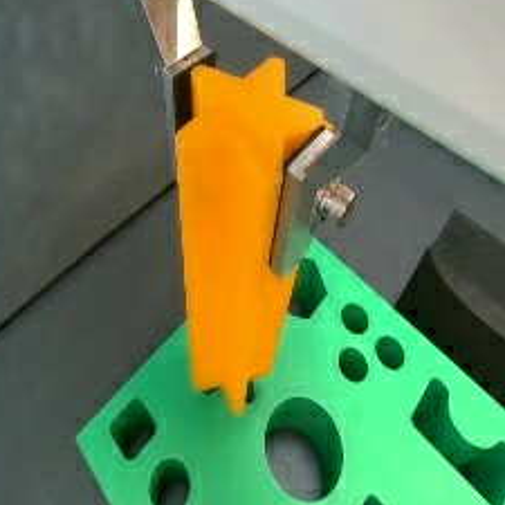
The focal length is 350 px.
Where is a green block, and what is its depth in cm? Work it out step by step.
Pixel: (167, 458)
Opposite edges: (111, 400), (492, 400)
Size in pixels = 492 - 111 = 381 px
Actual size: about 27.5 cm
Distance from the camera = focal length * actual size / size in pixels = 350 * 27.5 / 381 = 25.3 cm
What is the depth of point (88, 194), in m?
0.37
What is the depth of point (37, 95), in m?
0.34
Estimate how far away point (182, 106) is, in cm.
13.6
